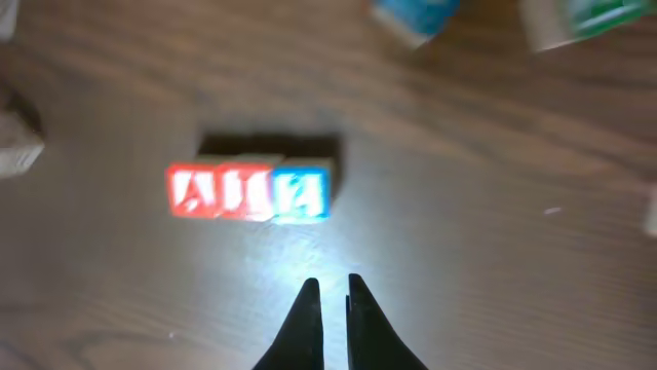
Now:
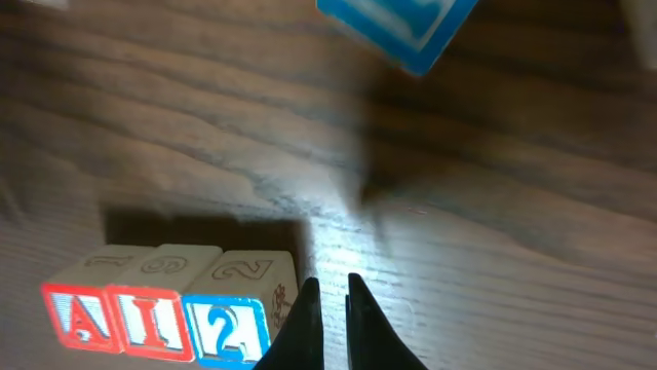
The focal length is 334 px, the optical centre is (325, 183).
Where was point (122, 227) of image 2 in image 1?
[213, 144]
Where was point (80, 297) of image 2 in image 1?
[197, 175]
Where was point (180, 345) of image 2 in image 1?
[262, 209]
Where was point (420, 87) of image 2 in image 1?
[417, 54]
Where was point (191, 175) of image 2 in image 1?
[269, 105]
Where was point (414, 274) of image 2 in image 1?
[408, 172]
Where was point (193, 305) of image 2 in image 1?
[278, 176]
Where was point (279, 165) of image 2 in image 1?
[329, 100]
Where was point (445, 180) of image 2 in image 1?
[429, 110]
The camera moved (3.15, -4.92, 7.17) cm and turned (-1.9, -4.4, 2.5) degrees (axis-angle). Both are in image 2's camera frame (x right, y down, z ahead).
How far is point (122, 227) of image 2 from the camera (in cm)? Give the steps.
Match in image 1: (213, 144)
Lens distortion: small
With the camera's turn undone = (213, 144) rotated by (1.9, 4.4, -2.5) degrees = (239, 138)
Shift in x = 239 − 122 = 117 px
Pixels from centre = 239 − 325 = -86 px
Depth = (focal length × move right − pixels from centre × move ahead) / shift = (334 × 3.15 − (-86) × 7.17) / 117 = (1052.1 − (-616.62)) / 117 = 1668.72 / 117 = 14.3 cm
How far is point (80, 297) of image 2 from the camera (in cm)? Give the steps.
Match in image 1: (197, 175)
Lens distortion: small
With the camera's turn undone = (197, 175) rotated by (1.9, 4.4, -2.5) degrees = (225, 169)
Shift in x = 225 − 80 = 145 px
Pixels from centre = 225 − 325 = -100 px
Depth = (focal length × move right − pixels from centre × move ahead) / shift = (334 × 3.15 − (-100) × 7.17) / 145 = (1052.1 − (-717)) / 145 = 1769.1 / 145 = 12.2 cm
